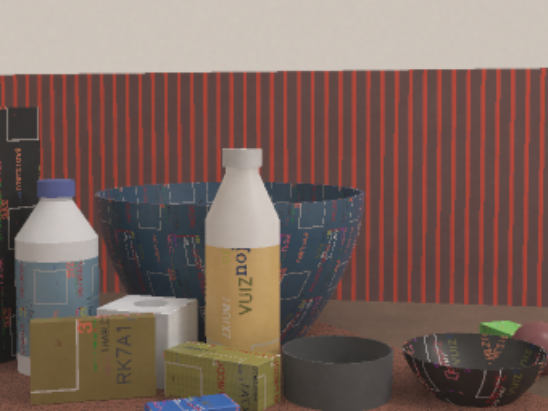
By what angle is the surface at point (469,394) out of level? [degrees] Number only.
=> 52
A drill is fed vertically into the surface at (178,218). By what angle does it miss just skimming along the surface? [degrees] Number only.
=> 5
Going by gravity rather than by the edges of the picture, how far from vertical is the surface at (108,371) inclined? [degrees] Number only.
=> 0
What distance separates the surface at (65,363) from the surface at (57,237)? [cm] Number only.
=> 10.7
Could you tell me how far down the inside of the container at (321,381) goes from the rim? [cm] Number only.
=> 2.9
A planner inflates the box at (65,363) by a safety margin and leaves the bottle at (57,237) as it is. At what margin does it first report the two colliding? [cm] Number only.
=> 5.5
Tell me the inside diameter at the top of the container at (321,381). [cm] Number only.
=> 7.9
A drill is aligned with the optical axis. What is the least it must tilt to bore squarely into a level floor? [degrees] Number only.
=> 84
